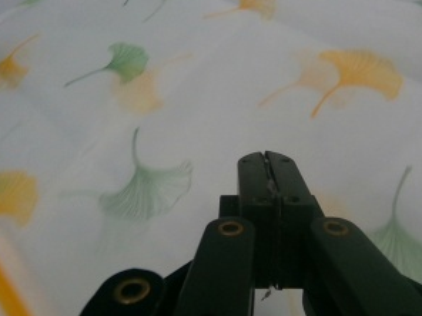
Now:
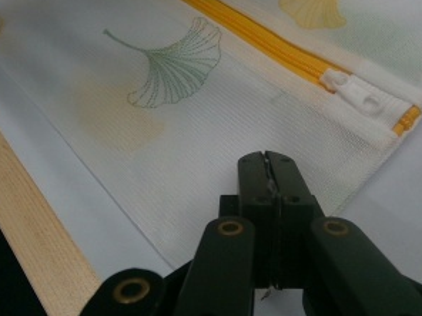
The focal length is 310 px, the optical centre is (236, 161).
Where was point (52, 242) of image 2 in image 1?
out of view
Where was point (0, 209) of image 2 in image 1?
out of view
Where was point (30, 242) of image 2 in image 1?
out of view
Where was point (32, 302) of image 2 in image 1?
out of view
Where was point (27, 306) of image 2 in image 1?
out of view
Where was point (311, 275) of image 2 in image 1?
on the gripper
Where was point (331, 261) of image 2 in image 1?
on the gripper
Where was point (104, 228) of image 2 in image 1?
out of view
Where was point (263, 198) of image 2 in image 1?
on the gripper
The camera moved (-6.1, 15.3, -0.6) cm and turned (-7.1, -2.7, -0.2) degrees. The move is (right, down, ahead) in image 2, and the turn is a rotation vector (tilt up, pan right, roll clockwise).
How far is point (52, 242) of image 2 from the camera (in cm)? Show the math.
In image 1: out of view, so can't triangulate
Estimated depth: about 13.6 cm
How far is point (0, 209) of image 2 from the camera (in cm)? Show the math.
In image 1: out of view, so can't triangulate
Estimated depth: about 14.7 cm
